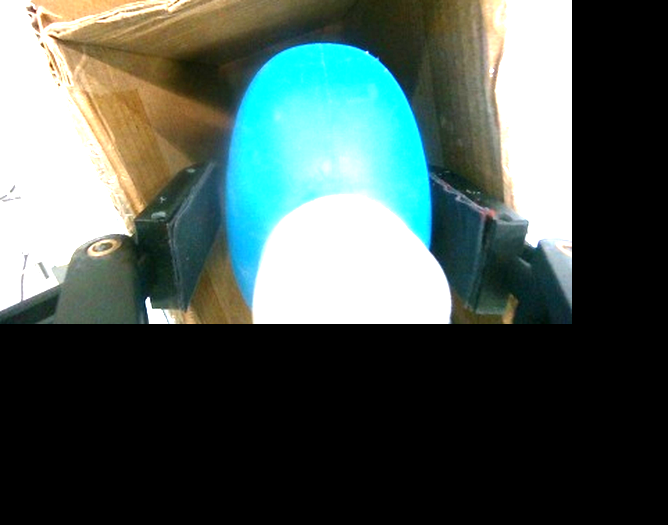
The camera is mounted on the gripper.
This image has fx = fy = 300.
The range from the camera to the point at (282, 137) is eight centimetres.
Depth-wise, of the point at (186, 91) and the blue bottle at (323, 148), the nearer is the blue bottle at (323, 148).
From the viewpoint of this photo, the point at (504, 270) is seven centimetres away.
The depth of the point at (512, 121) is seven centimetres.
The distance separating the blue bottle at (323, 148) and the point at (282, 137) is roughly one centimetre.
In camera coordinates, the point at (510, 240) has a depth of six centimetres.
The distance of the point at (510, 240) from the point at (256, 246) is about six centimetres.
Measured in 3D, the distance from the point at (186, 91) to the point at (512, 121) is twelve centimetres.
